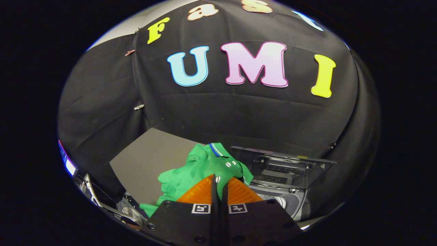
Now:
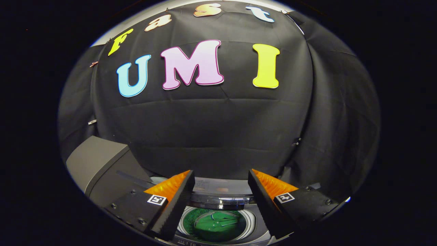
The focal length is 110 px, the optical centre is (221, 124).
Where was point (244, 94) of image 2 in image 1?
[303, 99]
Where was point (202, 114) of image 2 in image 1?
[269, 109]
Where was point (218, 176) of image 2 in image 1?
hidden
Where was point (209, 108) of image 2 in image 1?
[274, 105]
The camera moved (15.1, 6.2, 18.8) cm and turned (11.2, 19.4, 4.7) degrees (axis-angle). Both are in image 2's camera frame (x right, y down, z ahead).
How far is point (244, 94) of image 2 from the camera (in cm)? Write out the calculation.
Same point in image 1: (303, 99)
Lens distortion: too large to triangulate
Depth by eye ≈ 48.3 cm
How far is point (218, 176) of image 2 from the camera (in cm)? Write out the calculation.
Same point in image 1: hidden, so can't triangulate
Depth by eye ≈ 67.6 cm
